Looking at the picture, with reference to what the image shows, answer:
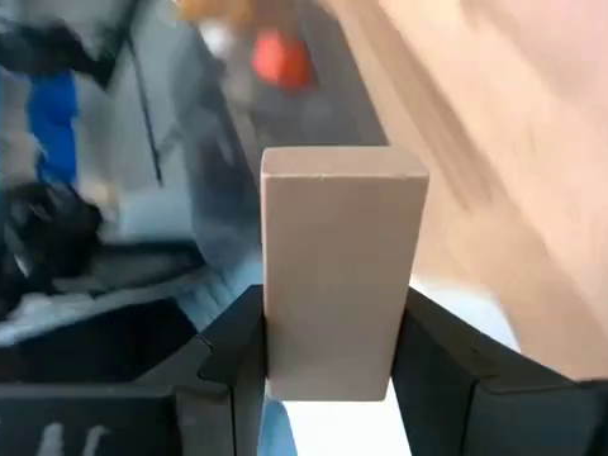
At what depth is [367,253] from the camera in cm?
8.3

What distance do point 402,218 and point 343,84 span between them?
0.255m

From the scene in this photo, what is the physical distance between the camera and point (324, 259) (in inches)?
3.28

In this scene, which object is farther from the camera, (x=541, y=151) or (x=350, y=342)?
(x=541, y=151)

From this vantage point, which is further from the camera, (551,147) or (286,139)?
(286,139)

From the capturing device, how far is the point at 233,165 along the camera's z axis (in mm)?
388

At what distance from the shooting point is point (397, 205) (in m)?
0.077

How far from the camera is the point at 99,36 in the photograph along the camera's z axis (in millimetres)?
670

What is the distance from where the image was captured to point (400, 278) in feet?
0.280

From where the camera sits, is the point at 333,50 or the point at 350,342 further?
the point at 333,50

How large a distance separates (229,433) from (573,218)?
7.89 inches

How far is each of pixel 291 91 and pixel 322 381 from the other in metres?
0.304

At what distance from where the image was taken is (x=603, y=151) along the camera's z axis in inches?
7.71

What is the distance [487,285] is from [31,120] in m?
3.572

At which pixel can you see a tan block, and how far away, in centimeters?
(340,265), 8.4 centimeters

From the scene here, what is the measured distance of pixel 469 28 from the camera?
246 mm

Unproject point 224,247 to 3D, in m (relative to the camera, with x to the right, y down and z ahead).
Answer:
(-0.061, 0.015, 0.311)

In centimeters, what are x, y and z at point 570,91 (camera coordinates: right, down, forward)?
(12.9, -6.6, 20.7)
